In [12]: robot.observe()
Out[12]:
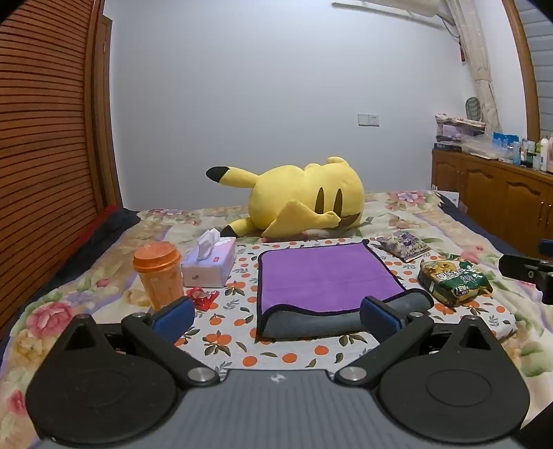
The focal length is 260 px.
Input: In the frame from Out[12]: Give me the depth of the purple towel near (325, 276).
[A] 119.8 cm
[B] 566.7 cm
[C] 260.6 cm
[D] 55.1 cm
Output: D
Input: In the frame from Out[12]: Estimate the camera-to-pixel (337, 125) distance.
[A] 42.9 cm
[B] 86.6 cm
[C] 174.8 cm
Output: C
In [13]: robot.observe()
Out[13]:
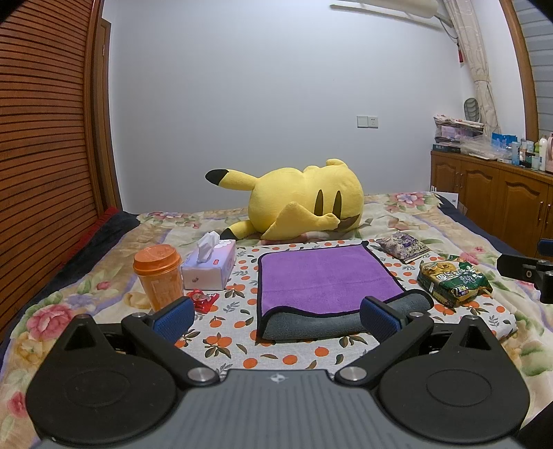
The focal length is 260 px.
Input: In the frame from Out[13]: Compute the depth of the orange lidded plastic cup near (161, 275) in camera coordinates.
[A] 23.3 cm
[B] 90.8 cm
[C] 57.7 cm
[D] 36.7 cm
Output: D
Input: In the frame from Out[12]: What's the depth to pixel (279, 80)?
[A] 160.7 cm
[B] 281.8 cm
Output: A
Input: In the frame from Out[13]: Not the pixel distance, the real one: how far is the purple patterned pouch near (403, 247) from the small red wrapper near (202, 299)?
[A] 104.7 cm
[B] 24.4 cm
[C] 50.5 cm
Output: C
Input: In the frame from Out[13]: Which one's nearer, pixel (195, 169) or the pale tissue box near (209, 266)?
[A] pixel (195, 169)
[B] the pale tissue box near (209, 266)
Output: B
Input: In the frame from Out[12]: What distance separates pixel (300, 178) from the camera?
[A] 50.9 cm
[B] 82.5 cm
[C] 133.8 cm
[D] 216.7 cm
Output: B
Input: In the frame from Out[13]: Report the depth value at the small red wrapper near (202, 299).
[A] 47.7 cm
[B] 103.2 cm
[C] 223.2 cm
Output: A
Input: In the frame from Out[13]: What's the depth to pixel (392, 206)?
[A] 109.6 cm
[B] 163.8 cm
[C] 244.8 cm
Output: A
